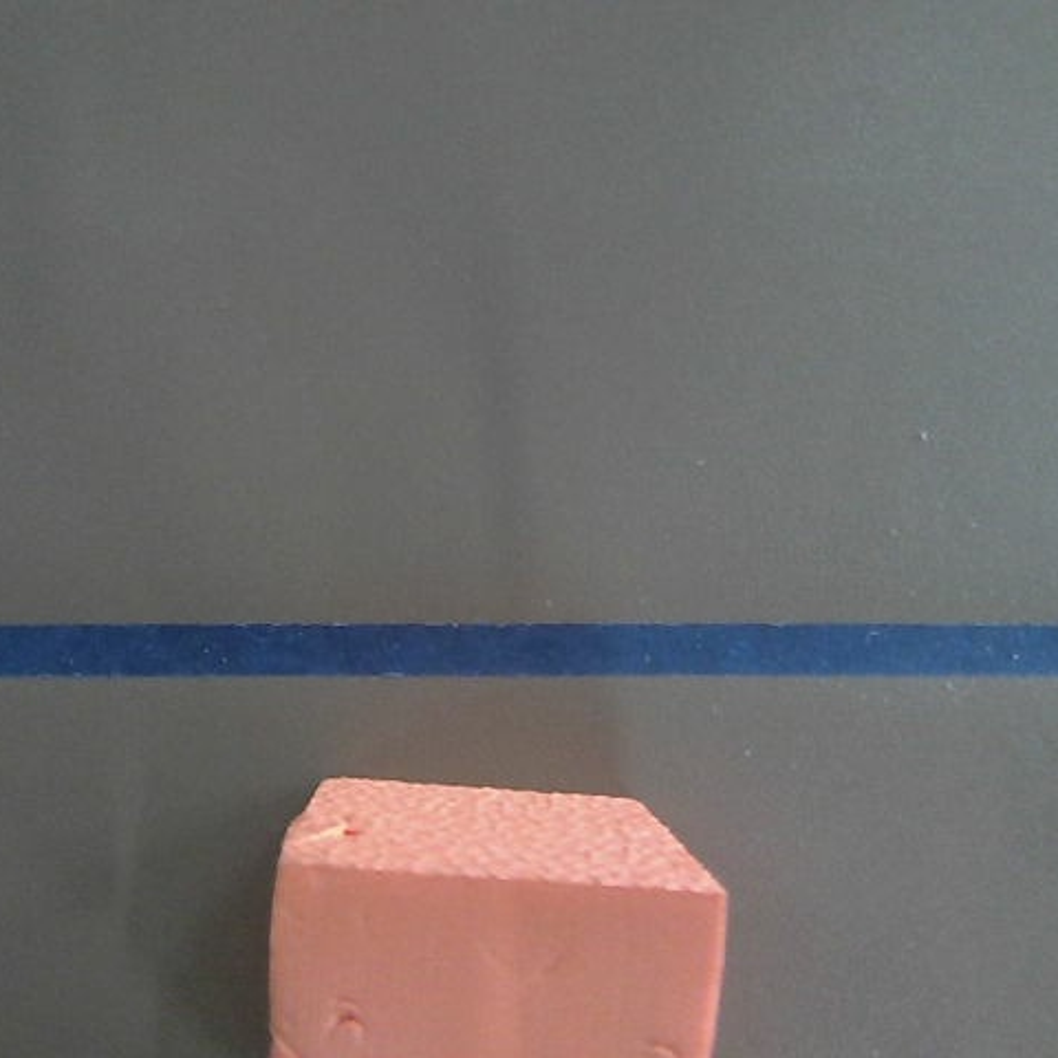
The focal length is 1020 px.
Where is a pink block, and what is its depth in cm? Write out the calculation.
Location: (455, 920)
Endpoints: (274, 918), (724, 918)
Size in pixels = 724 − 274 = 450 px
Physical size ≈ 5.9 cm
Distance from the camera = focal length × physical size ÷ size in pixels = 1020 × 5.9 ÷ 450 = 13.4 cm
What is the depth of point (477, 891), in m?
0.134
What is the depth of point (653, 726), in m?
0.190
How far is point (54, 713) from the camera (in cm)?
19.0
